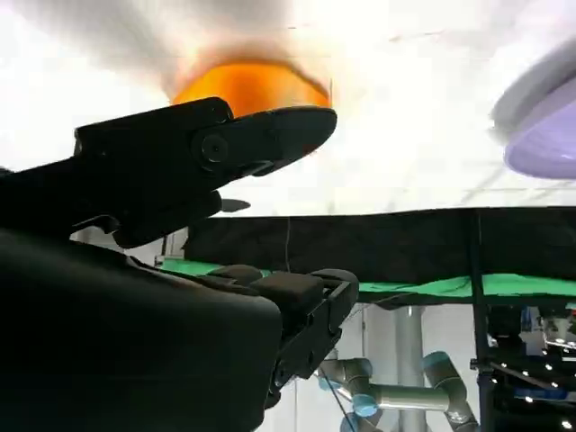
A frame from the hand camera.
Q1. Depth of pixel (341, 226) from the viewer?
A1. About 867 mm.

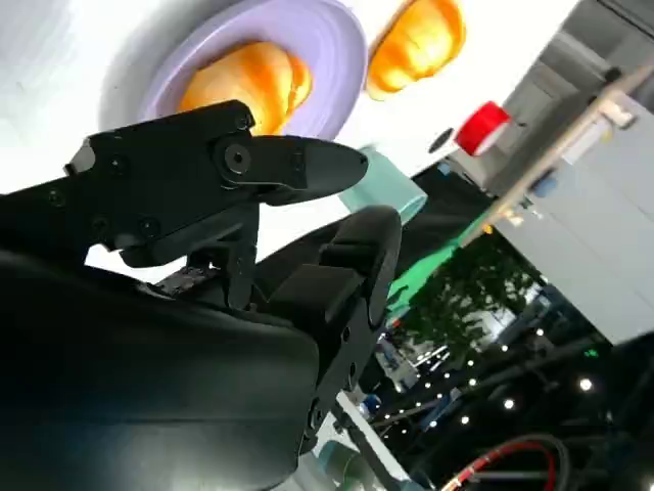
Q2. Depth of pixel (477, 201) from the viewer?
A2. About 1076 mm.

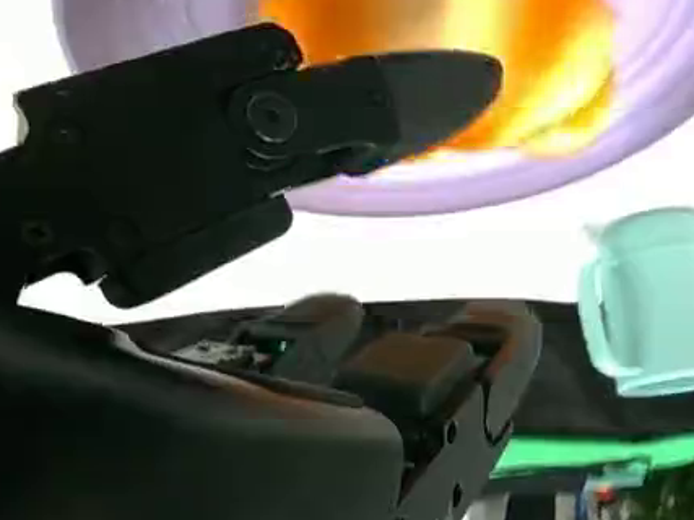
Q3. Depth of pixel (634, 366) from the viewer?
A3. About 325 mm.

